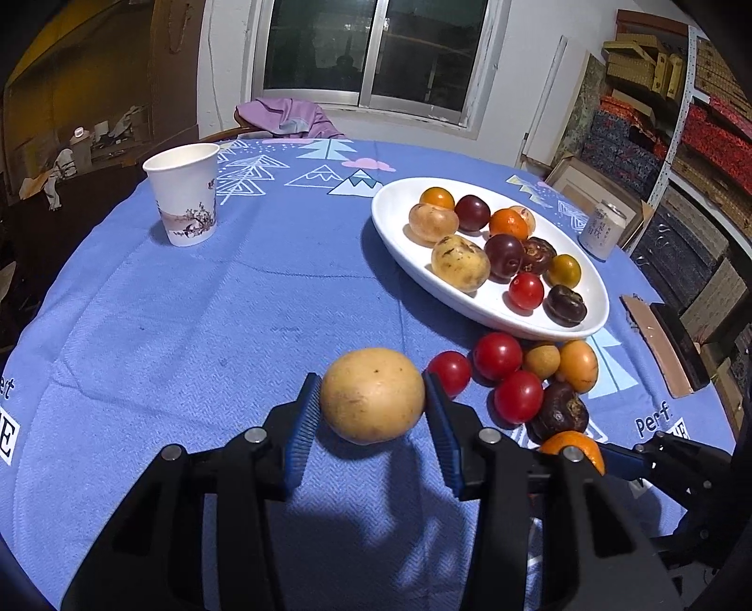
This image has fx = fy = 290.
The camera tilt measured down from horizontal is 44 deg.
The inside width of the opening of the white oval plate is 25 cm.
